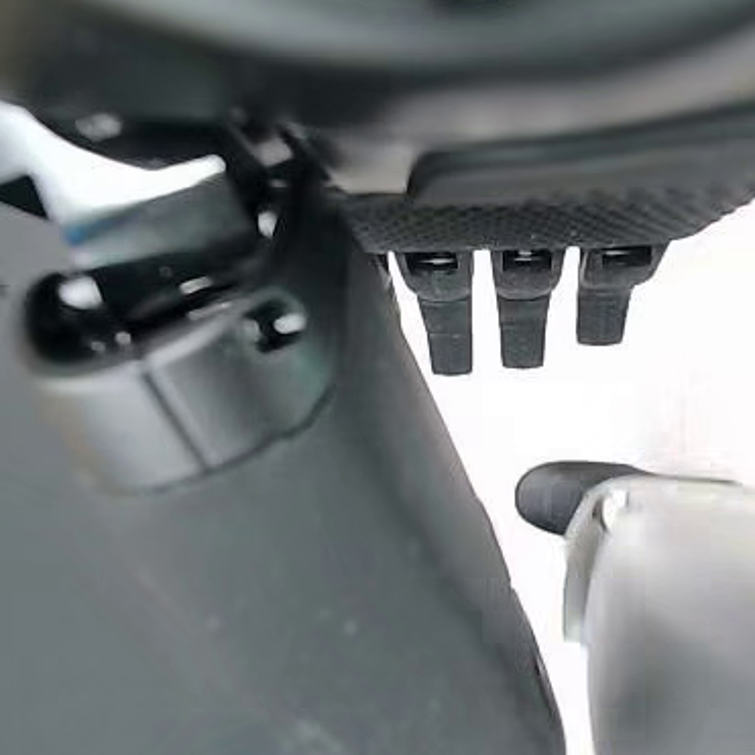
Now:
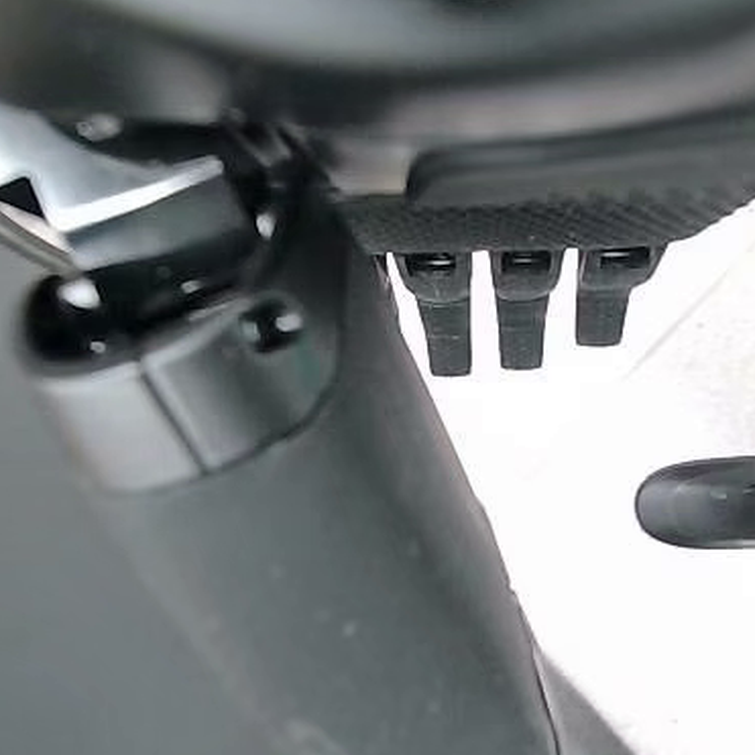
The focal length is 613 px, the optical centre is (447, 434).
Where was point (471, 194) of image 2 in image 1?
on the gripper
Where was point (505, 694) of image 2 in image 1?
on the gripper
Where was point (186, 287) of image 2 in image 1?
on the gripper
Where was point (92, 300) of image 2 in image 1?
on the gripper
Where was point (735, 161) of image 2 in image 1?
on the gripper
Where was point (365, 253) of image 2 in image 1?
on the gripper
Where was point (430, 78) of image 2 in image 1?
on the gripper
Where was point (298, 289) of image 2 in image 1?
on the gripper
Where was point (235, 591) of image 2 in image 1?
on the gripper
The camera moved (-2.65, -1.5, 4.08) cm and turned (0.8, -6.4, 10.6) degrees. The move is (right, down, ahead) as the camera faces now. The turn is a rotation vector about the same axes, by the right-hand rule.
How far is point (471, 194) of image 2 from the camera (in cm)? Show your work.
Same point in image 1: it moves with the camera, so can't triangulate
Depth by eye ~ 7.3 cm
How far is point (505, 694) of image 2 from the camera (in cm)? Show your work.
Same point in image 1: it moves with the camera, so can't triangulate
Depth by eye ~ 9.9 cm
